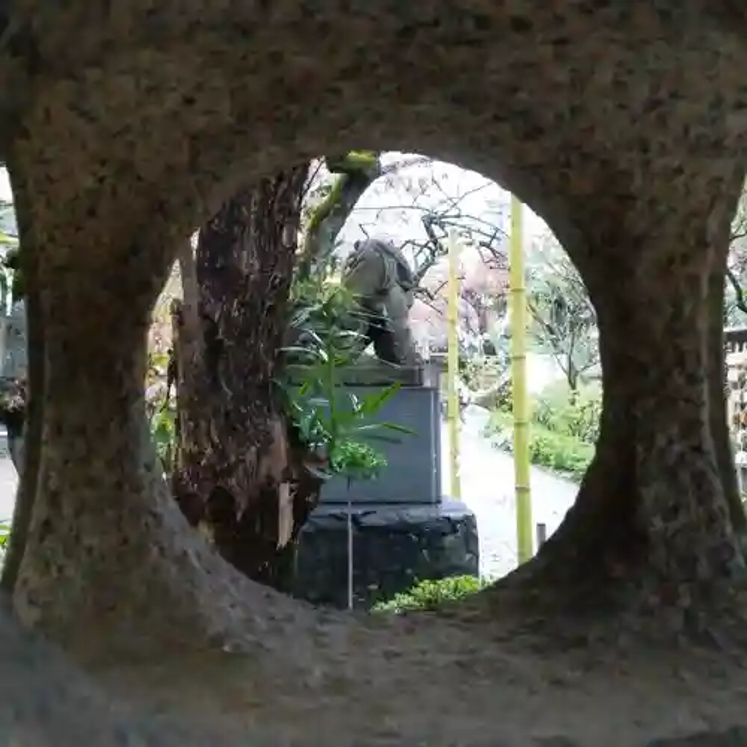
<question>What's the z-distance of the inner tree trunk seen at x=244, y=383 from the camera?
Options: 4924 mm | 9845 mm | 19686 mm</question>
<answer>4924 mm</answer>
